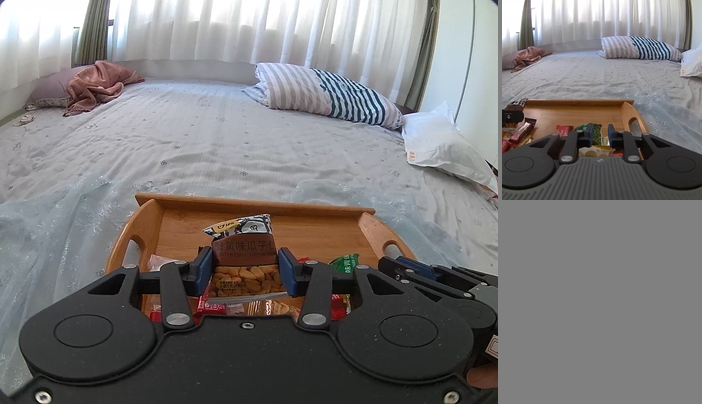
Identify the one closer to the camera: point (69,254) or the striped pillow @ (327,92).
Point (69,254).
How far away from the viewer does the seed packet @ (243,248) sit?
14.9 cm.
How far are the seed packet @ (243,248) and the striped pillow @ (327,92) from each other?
109.2 cm.
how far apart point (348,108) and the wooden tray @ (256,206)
99.6 cm.
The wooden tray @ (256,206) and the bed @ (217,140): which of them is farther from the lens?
The bed.
